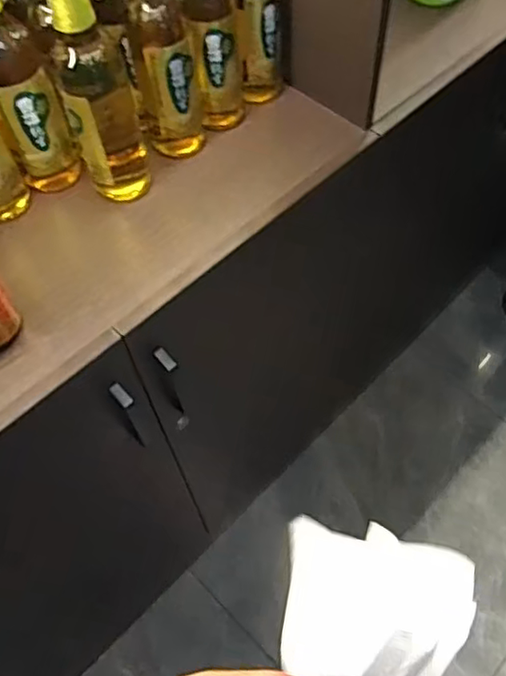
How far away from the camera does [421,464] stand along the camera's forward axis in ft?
4.712

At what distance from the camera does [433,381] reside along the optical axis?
5.240ft

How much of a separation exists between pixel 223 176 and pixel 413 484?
0.981 meters

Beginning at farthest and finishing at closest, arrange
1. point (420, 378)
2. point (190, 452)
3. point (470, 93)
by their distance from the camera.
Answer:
1. point (420, 378)
2. point (190, 452)
3. point (470, 93)

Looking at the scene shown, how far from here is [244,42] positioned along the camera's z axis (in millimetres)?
694

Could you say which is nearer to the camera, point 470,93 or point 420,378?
point 470,93

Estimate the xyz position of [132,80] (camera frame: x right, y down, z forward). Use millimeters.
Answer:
(-133, -287, 675)

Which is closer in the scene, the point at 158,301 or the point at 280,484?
the point at 158,301

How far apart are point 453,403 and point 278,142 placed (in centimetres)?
103.3

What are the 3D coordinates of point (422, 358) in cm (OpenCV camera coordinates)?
(47.7, 5.8, 164.3)

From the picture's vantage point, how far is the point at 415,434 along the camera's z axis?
1.476m

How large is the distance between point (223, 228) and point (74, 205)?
181 millimetres

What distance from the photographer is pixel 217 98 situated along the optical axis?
0.714 m

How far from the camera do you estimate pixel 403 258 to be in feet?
4.364

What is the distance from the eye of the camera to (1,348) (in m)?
0.601

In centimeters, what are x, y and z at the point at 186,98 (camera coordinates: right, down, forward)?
(-7.3, -26.3, 66.4)

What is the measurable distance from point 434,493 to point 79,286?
106.3 centimetres

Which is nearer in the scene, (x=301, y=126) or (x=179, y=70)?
(x=179, y=70)

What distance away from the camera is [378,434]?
57.11 inches

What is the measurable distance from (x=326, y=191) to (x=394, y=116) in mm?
427

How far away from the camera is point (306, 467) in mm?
1421

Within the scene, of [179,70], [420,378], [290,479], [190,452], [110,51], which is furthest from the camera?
[420,378]

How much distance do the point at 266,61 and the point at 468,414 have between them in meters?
1.103
